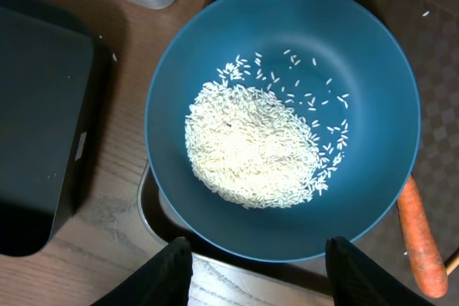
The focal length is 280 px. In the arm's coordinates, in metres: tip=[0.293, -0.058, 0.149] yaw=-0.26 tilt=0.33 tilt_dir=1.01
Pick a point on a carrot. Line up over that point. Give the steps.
Carrot: pixel (424, 256)
Going straight down, the gripper lands at: (240, 169)
Error right in the image ~ 0.168 m
Error up in the image ~ -0.078 m
Image right, in the arm's axes = (cos(yaw), sin(yaw)) = (cos(-0.26), sin(-0.26)) = (0.966, -0.257)
Image up, in the arm's axes = (-sin(yaw), cos(yaw)) = (0.257, 0.966)
Move = error right * image right + error up * image up = 0.168 * (0.966, -0.257) + (-0.078) * (0.257, 0.966) = (0.142, -0.119) m
Goal = tip + move = (0.293, -0.058) + (0.142, -0.119) = (0.435, -0.177) m
Length of the move = sqrt(0.142**2 + (-0.119)**2) = 0.185 m
Lined up before moving (within 0.02 m)? 0.185 >= 0.02, so no
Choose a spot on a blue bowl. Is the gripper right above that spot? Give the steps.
Blue bowl: pixel (330, 31)
Going straight down, the gripper lands at: (240, 169)
Error right in the image ~ 0.068 m
Error up in the image ~ 0.112 m
Image right, in the arm's axes = (cos(yaw), sin(yaw)) = (cos(-0.26), sin(-0.26)) = (0.966, -0.257)
Image up, in the arm's axes = (-sin(yaw), cos(yaw)) = (0.257, 0.966)
Move = error right * image right + error up * image up = 0.068 * (0.966, -0.257) + 0.112 * (0.257, 0.966) = (0.094, 0.091) m
Goal = tip + move = (0.293, -0.058) + (0.094, 0.091) = (0.387, 0.033) m
Length of the move = sqrt(0.094**2 + 0.091**2) = 0.131 m
Lined up (within 0.02 m)? 0.131 >= 0.02, so no
